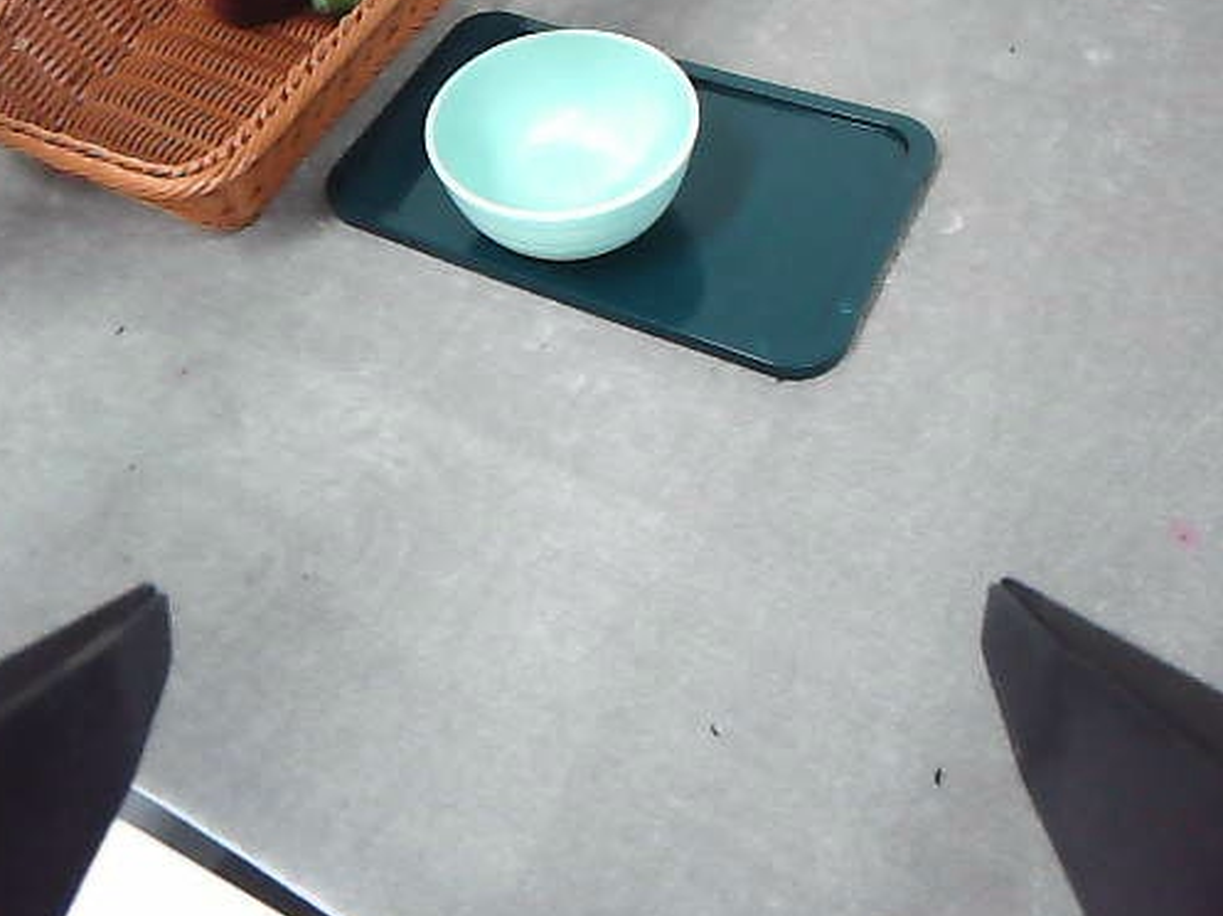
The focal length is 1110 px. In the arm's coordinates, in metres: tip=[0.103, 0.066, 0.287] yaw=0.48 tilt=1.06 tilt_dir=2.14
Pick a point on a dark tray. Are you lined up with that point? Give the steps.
Dark tray: pixel (791, 235)
Where the gripper would land, going straight down: below the picture
Error right in the picture ≈ 0.060 m
Error up in the picture ≈ 0.306 m
Picture right, in the arm's axes = (cos(yaw), sin(yaw)) = (cos(0.48), sin(0.48)) = (0.887, 0.462)
Picture up, in the arm's axes = (-sin(yaw), cos(yaw)) = (-0.462, 0.887)
Move = error right × picture right + error up × picture up = 0.060 × (0.887, 0.462) + 0.306 × (-0.462, 0.887) = (-0.088, 0.299) m
Target = tip + move = (0.103, 0.066) + (-0.088, 0.299) = (0.015, 0.365) m
Length of the move = √((-0.088)² + 0.299²) = 0.312 m
Lined up (within 0.02 m)? 0.312 ≥ 0.02, so no
